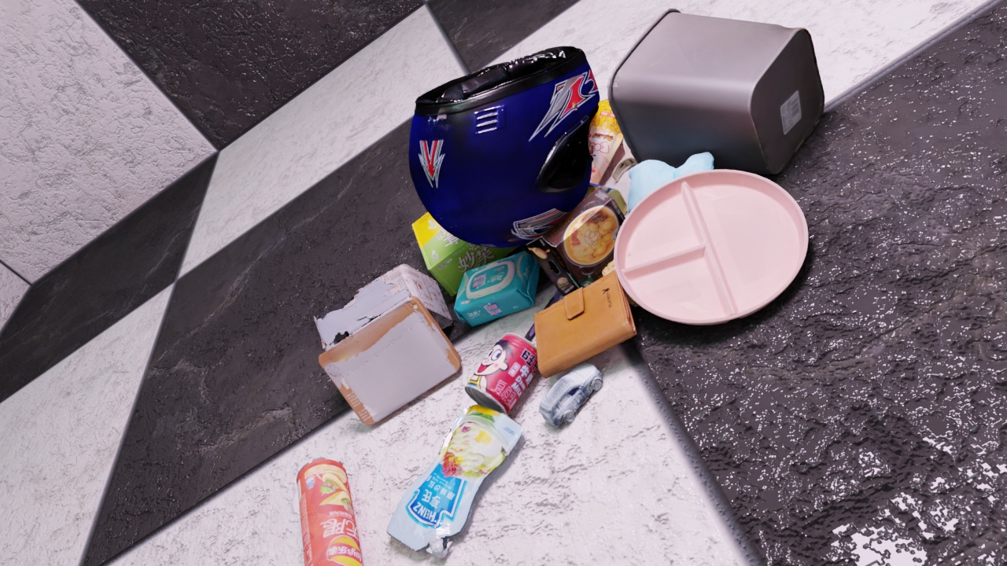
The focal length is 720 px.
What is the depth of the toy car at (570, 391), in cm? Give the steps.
Edge pixels: (594, 365), (545, 422)
Actual size ~ 9.1 cm
Size in the image = sqrt((594 - 545)**2 + (422 - 365)**2) = 75 px
Distance from the camera = focal length * actual size / size in the image = 720 * 9.1 / 75 = 87.4 cm
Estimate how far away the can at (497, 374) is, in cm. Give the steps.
Edge pixels: (526, 339), (481, 405)
Actual size ~ 10.5 cm
Size in the image = sqrt((526 - 481)**2 + (405 - 339)**2) = 80 px
Distance from the camera = focal length * actual size / size in the image = 720 * 10.5 / 80 = 94.5 cm
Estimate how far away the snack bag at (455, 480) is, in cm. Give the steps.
Edge pixels: (497, 411), (410, 548)
Actual size ~ 19.8 cm
Size in the image = sqrt((497 - 410)**2 + (548 - 411)**2) = 162 px
Distance from the camera = focal length * actual size / size in the image = 720 * 19.8 / 162 = 88.0 cm
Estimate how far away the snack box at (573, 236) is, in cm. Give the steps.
Edge pixels: (547, 276), (625, 202)
Actual size ~ 14.8 cm
Size in the image = sqrt((625 - 547)**2 + (276 - 202)**2) = 108 px
Distance from the camera = focal length * actual size / size in the image = 720 * 14.8 / 108 = 98.7 cm
